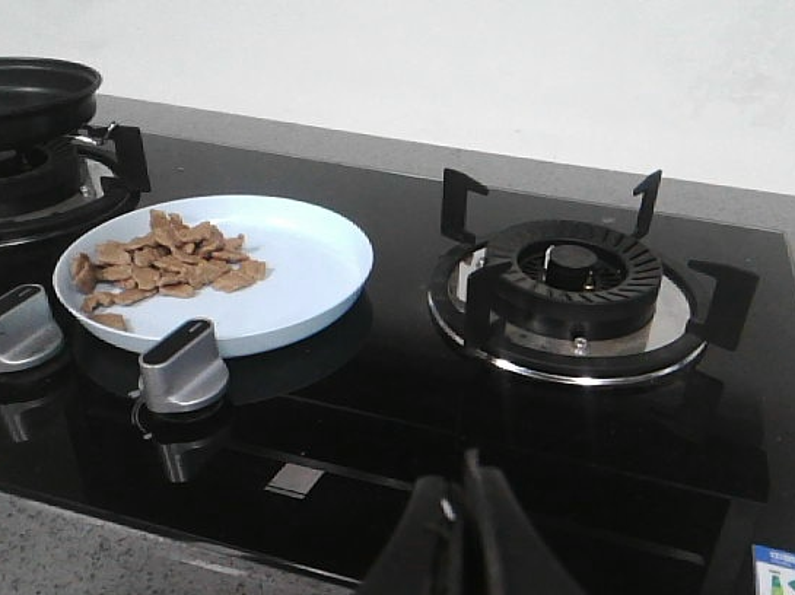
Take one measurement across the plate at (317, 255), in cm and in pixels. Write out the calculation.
True size ≈ 17.8 cm
Edges: (53, 276), (366, 276)
Size in pixels = 366 − 53 = 313 px
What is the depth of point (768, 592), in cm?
28.6
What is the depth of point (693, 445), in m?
0.357
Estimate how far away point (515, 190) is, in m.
0.637
